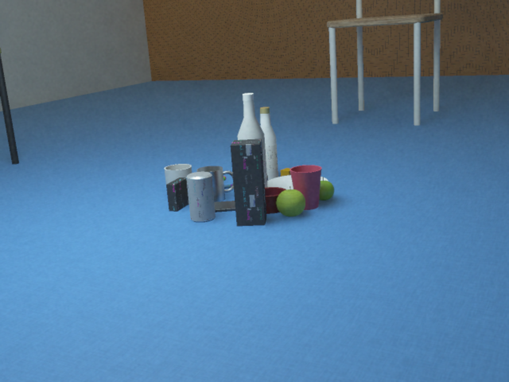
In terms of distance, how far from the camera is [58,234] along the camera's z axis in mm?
1629

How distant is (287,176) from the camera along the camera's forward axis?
1.95 meters

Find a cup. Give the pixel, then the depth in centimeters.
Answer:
(307, 184), 165.4 centimeters

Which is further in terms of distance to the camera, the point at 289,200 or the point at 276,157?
the point at 276,157

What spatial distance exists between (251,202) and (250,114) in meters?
0.30

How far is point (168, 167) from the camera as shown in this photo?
1.89m

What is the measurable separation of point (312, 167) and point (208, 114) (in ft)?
6.09

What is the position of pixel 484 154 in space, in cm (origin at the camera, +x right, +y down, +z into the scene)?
(78.3, -12.3, 214.5)

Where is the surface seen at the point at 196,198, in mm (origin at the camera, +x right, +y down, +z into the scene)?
(-148, 19, 1621)

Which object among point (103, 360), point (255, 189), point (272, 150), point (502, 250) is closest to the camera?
point (103, 360)

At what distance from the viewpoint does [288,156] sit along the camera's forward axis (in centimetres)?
232.9

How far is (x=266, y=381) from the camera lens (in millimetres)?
911

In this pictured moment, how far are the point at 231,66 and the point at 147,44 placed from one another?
34.02 inches

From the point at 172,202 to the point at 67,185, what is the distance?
1.818ft

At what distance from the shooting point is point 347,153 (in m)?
2.31

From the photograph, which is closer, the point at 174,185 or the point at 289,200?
the point at 289,200

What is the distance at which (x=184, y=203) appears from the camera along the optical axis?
1787 mm

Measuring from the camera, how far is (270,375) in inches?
36.46
